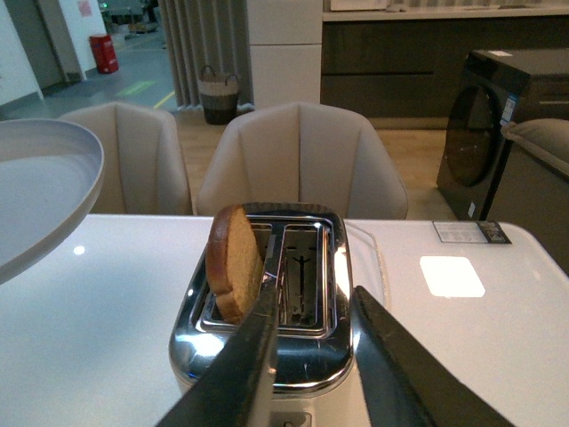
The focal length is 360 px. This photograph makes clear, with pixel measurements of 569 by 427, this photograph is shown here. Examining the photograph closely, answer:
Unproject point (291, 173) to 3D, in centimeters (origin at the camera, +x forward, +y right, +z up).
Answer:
(92.3, 1.7, 11.6)

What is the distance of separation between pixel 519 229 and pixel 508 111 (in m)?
1.069

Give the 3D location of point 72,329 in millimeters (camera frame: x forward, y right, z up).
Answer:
(527, -319, -168)

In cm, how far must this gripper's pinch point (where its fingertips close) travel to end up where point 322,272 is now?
24.8

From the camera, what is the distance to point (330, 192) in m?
0.920

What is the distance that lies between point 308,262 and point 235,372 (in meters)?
0.377

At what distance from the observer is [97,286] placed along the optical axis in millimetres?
603

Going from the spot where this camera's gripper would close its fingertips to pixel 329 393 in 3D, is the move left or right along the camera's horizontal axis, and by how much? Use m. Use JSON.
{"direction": "right", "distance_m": 0.026}

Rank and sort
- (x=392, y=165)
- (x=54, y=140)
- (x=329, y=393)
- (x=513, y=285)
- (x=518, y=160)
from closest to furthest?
(x=329, y=393), (x=54, y=140), (x=513, y=285), (x=392, y=165), (x=518, y=160)

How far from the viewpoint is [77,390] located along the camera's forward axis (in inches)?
17.66

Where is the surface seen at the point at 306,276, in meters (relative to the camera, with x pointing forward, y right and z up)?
(0.450, 0.028, -0.074)

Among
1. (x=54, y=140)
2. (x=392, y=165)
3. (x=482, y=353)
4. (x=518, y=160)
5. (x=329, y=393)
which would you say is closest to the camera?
(x=329, y=393)

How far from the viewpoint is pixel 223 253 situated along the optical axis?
0.976 ft

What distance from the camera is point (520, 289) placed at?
0.586m

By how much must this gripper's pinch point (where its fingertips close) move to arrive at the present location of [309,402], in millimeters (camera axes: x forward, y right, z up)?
(161, 11, -115)

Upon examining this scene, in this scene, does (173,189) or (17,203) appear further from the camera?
(173,189)

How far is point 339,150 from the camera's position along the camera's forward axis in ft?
2.896

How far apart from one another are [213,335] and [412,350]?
237 mm

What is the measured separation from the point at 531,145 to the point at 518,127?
0.113 m

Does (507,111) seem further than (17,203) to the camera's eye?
Yes

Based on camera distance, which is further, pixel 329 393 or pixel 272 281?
pixel 272 281

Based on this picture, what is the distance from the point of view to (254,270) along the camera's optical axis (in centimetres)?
37.7

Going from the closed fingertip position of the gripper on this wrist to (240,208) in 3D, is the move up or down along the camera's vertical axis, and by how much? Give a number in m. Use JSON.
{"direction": "up", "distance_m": 0.032}

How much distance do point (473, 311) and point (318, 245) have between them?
329 millimetres

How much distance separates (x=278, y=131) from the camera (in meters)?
0.886

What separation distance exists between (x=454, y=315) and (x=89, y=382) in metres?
0.528

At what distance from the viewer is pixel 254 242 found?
0.396 metres
